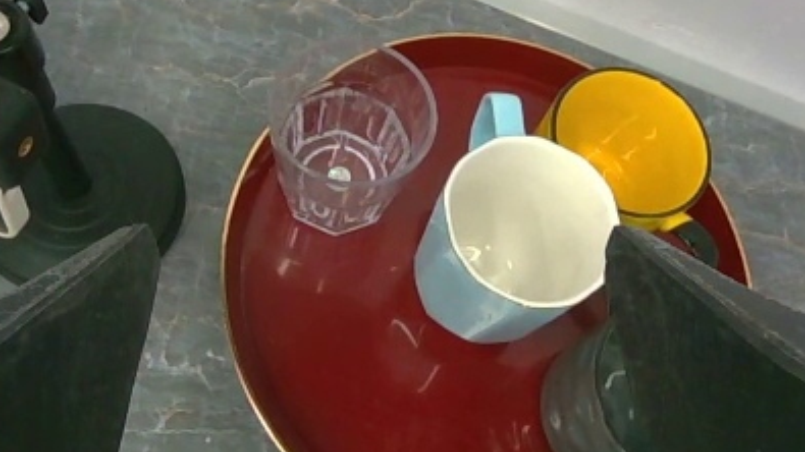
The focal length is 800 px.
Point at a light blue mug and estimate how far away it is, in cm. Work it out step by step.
Pixel: (518, 237)
Edges: (474, 340), (563, 150)
Apparent size = √((563 - 474)² + (340 - 150)²) = 210 px
True size ≈ 10.4 cm
Distance from the camera = focal length × true size / apparent size = 800 × 10.4 / 210 = 39.6 cm
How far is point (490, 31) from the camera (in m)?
0.544
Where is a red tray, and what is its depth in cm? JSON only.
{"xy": [355, 400], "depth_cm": 41.5}
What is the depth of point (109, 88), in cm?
47.7
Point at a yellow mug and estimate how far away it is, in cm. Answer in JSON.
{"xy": [630, 145], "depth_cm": 45.7}
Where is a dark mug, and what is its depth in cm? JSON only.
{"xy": [598, 434], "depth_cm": 35.2}
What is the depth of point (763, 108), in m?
0.558
